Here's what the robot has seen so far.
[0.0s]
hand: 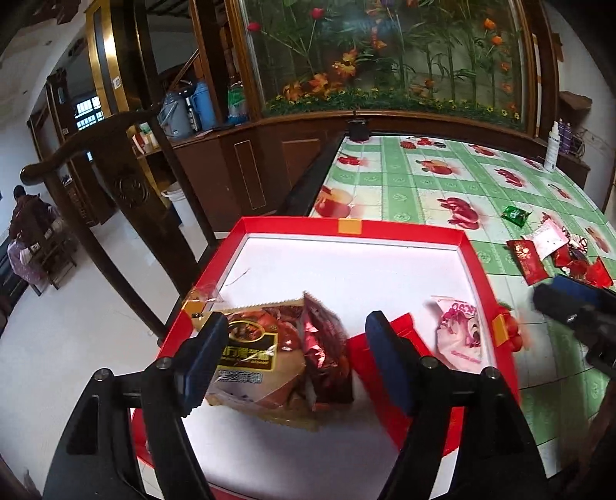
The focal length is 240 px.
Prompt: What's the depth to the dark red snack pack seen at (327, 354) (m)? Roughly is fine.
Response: 0.12 m

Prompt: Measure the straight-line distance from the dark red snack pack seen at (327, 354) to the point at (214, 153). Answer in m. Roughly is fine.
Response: 1.44 m

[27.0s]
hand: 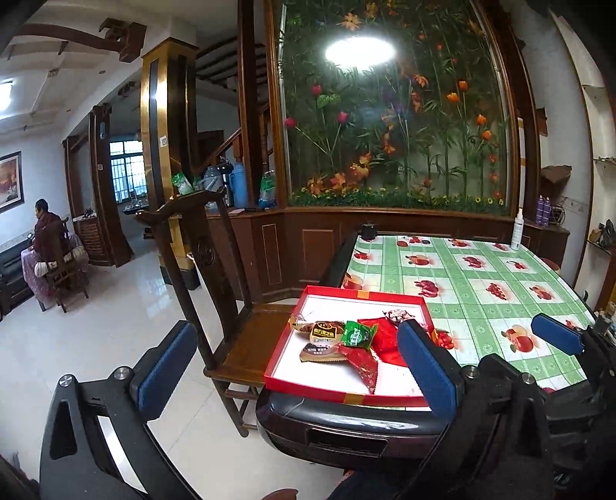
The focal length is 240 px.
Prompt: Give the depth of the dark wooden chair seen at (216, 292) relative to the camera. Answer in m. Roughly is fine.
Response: 0.72 m

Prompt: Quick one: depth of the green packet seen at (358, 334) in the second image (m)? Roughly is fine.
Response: 0.31 m

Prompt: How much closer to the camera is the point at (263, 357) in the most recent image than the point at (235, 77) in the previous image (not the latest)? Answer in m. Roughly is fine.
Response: 0.50 m

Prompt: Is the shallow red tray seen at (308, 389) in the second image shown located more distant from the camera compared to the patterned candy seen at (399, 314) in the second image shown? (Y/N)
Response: N

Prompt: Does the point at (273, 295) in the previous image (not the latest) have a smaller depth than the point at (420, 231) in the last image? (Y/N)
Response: Y

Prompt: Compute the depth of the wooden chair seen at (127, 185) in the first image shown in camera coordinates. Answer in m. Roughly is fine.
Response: 0.43 m

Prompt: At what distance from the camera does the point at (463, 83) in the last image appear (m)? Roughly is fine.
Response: 1.02 m

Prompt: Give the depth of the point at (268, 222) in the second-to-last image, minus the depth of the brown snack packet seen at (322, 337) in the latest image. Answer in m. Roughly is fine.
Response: -0.07 m

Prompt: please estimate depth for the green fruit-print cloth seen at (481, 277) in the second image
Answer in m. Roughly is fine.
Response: 0.53 m

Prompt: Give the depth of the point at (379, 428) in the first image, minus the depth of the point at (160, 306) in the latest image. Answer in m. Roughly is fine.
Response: -1.77 m

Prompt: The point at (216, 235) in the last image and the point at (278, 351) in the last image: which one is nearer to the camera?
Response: The point at (278, 351) in the last image

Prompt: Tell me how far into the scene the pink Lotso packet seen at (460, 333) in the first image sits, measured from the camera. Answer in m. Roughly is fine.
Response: 0.14 m

